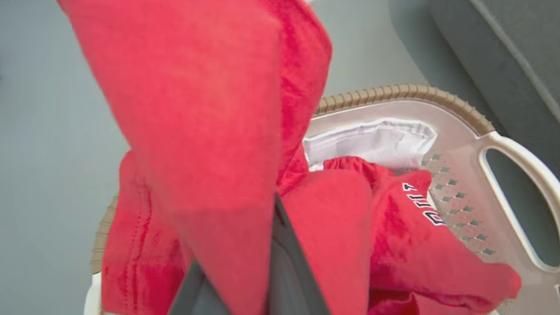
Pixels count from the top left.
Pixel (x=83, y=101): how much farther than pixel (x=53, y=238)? 5.2 centimeters
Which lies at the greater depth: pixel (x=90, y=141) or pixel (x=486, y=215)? pixel (x=90, y=141)
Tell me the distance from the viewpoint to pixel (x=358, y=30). 44.9 centimeters
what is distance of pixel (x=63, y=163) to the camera 30.7 centimeters
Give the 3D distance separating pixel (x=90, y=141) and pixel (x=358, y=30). 40.5 centimeters
